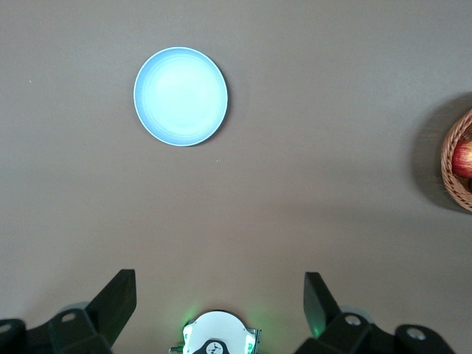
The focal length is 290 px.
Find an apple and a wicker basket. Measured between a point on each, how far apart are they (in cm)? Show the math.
Apple: at (459, 160), depth ≈ 53.6 cm
Wicker basket: at (458, 186), depth ≈ 56.4 cm
Offset in the image plane ≈ 5.3 cm
Depth offset = 56.4 - 53.6 = 2.8 cm
Total distance = √(offset in the image plane² + depth offset²) = √(5.3² + 2.8²) = 6.0 cm
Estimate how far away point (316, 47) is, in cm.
57.0
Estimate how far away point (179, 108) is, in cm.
61.3
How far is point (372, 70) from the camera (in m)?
0.571
